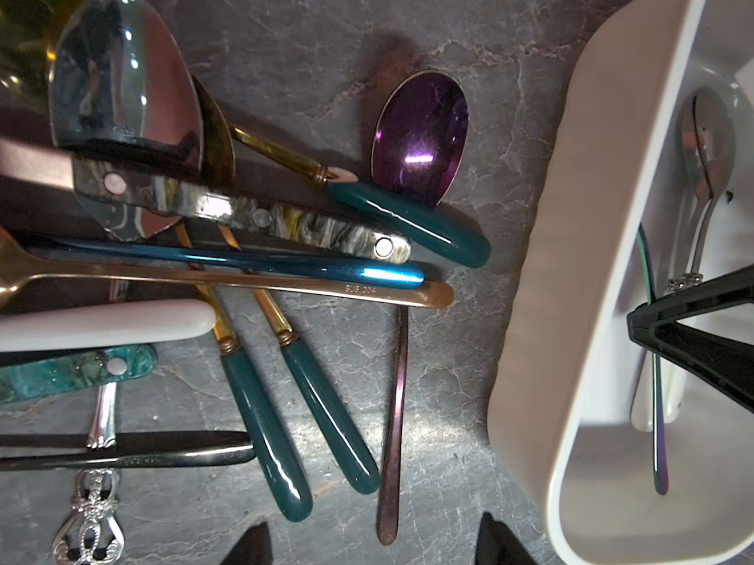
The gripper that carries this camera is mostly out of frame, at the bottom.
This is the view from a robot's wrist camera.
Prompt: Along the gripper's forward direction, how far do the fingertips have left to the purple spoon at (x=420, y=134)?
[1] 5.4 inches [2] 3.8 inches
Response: 2

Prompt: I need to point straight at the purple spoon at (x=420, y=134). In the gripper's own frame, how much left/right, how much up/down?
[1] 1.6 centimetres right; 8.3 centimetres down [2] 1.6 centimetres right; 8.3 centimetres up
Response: 2

